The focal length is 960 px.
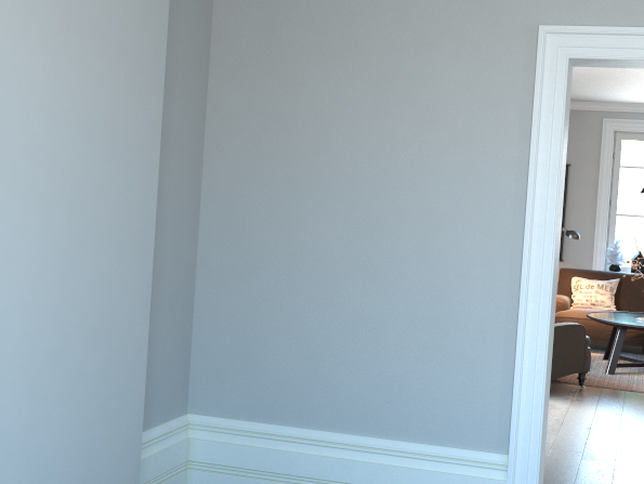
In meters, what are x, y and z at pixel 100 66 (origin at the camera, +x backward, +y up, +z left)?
(-3.19, 0.57, 0.72)

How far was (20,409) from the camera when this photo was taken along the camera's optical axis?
9.66 feet

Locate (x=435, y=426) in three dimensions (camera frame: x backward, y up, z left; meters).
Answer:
(-4.21, -0.81, -0.50)

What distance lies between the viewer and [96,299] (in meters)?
3.28

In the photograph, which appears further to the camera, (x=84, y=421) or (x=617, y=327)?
(x=617, y=327)

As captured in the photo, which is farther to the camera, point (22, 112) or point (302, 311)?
point (302, 311)

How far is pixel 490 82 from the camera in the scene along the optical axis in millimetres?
4102

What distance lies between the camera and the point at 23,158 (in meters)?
2.86

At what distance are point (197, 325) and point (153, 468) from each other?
690 millimetres

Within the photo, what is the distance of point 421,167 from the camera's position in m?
4.21

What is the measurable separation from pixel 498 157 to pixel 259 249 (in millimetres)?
1183

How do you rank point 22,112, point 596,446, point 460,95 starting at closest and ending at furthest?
1. point 22,112
2. point 460,95
3. point 596,446

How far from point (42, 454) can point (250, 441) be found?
1.52 metres

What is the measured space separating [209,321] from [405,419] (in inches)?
40.6

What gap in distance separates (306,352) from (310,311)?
189 mm

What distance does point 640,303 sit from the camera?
10.1 meters

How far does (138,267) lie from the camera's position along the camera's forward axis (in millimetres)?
3518

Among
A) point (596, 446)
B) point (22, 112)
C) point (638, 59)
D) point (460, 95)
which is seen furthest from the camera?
point (596, 446)

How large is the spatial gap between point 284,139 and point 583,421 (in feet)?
10.9

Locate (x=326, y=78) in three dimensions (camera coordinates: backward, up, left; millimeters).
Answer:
(-4347, 740, -21)

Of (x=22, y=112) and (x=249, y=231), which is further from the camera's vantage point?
(x=249, y=231)

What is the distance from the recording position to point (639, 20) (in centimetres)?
389

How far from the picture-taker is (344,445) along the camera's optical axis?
14.2 feet
